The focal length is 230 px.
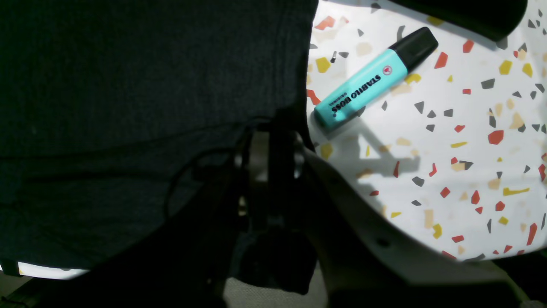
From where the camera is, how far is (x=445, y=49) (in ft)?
0.657

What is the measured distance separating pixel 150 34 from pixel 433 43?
0.226 meters

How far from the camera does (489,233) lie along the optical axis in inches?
8.48

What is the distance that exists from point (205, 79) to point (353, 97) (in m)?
0.121

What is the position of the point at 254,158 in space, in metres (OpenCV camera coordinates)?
(-0.008, 0.001, 0.094)

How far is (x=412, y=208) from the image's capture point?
0.689ft

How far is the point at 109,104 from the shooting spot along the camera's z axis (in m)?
0.189

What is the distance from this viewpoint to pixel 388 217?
20.9cm

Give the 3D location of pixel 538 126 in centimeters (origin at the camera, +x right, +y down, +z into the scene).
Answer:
(24.0, -2.5, 20.8)

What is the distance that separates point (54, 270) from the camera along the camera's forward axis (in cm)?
20.2

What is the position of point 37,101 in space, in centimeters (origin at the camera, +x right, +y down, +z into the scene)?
(-19.1, -4.3, 18.6)

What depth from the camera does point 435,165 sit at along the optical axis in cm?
20.8

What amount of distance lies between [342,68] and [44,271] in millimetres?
312

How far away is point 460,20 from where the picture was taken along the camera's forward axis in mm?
190

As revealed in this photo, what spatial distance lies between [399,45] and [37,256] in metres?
0.346

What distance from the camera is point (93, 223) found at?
7.71 inches

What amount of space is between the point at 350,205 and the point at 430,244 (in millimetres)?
201

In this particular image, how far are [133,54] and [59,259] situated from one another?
0.601 feet
